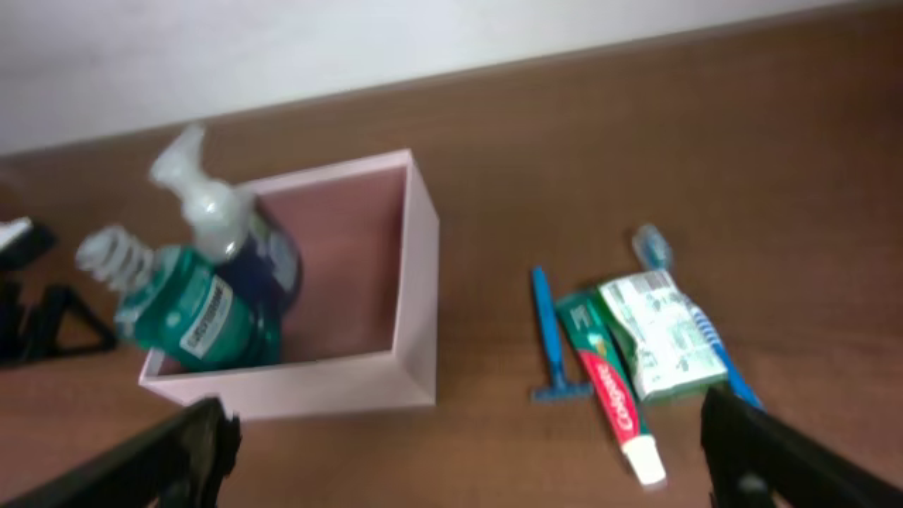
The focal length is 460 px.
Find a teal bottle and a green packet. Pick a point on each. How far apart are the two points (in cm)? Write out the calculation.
Teal bottle: at (184, 315), depth ~ 32.2 cm
Green packet: at (675, 366), depth ~ 29.2 cm
Offset in the image plane ~ 33.3 cm
Depth offset = 32.2 - 29.2 = 3.0 cm
Total distance = sqrt(offset in the image plane**2 + depth offset**2) = sqrt(33.3**2 + 3.0**2) = 33.4 cm
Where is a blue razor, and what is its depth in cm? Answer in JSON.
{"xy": [562, 390], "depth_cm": 32.3}
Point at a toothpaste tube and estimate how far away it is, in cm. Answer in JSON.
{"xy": [579, 311], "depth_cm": 35.4}
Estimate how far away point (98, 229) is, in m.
0.618
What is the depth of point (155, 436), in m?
0.073
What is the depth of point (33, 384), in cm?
46.9
